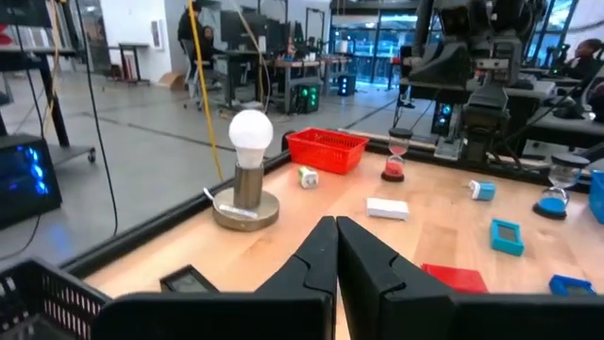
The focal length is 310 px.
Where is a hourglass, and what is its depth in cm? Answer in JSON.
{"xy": [393, 175], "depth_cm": 60.3}
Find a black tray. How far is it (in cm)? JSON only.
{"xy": [51, 305], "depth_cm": 26.2}
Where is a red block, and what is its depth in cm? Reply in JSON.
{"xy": [462, 279], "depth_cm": 32.5}
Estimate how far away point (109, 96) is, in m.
5.170
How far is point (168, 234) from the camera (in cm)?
40.1
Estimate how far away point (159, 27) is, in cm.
550.2
